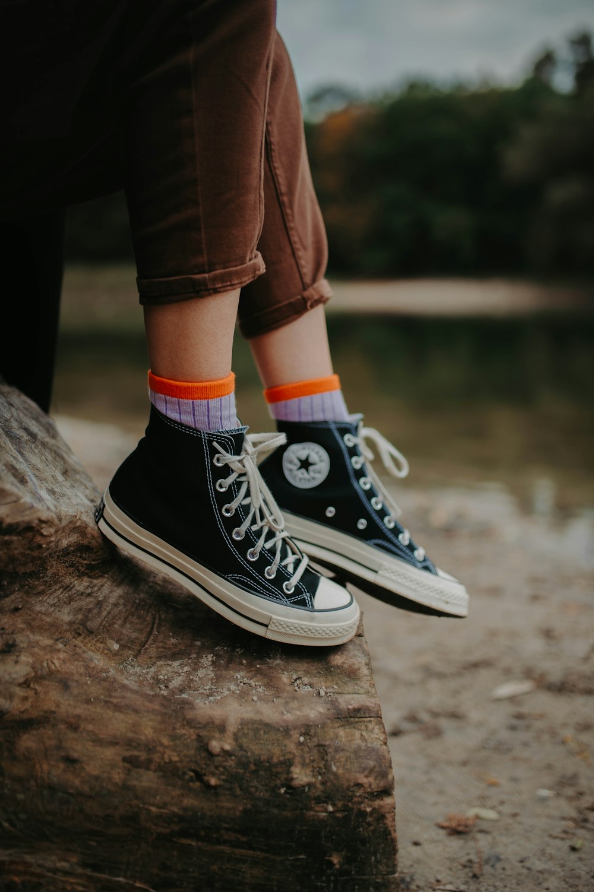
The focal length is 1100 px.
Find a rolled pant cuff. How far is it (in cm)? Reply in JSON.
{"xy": [198, 283], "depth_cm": 96.4}
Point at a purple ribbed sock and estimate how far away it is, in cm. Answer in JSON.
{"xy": [198, 411], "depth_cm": 102.6}
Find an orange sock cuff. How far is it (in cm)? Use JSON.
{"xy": [192, 387], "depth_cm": 101.7}
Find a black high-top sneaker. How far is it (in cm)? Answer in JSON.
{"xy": [223, 532], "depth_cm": 103.9}
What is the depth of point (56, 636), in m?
0.992
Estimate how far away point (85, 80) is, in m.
0.945
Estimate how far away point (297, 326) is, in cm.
117.8
